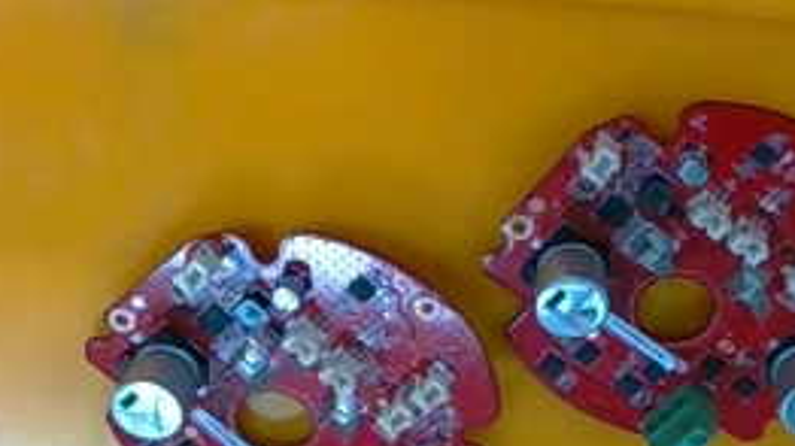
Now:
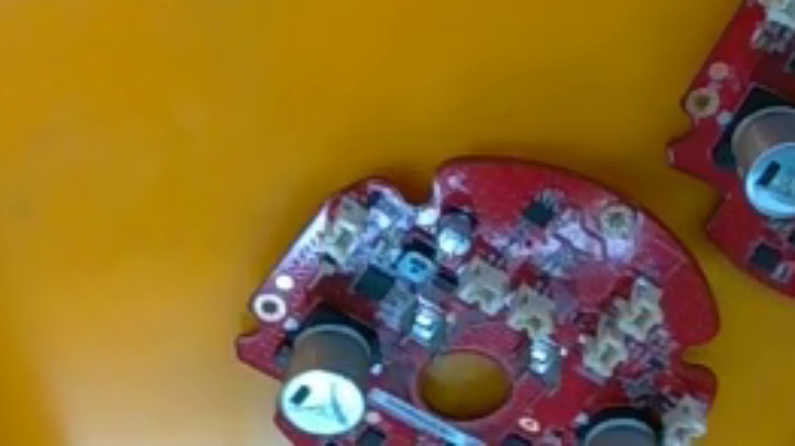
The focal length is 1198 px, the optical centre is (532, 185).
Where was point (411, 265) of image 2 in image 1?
[247, 311]
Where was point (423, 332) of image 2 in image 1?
[247, 368]
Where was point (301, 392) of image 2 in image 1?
[130, 398]
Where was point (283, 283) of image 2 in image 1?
[137, 302]
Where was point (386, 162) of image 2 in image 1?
[244, 220]
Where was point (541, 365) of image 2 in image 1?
[343, 417]
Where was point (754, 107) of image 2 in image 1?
[560, 240]
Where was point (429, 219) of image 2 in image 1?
[270, 276]
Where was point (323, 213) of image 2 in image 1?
[182, 252]
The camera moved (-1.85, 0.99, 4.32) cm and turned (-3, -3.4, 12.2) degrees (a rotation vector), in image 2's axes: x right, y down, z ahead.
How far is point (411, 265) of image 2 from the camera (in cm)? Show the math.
In image 1: (247, 311)
Lens distortion: small
With the camera's turn undone = (247, 311) rotated by (3, 3.4, -12.2) degrees = (348, 296)
Shift in x = 348 - 411 = -63 px
Pixels from centre = 348 - 532 = -184 px
Depth = (focal length * move right - pixels from centre * move ahead) / shift = (1198 * (-1.85) - (-184) * 4.32) / (-63) = (-2216.3 - (-794.88)) / (-63) = -1421.42 / (-63) = 22.6 cm
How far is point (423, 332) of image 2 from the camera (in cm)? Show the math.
In image 1: (247, 368)
Lens distortion: small
With the camera's turn undone = (247, 368) rotated by (3, 3.4, -12.2) degrees = (360, 350)
Shift in x = 360 - 423 = -63 px
Pixels from centre = 360 - 532 = -172 px
Depth = (focal length * move right - pixels from centre * move ahead) / shift = (1198 * (-1.85) - (-172) * 4.32) / (-63) = (-2216.3 - (-743.04)) / (-63) = -1473.26 / (-63) = 23.4 cm
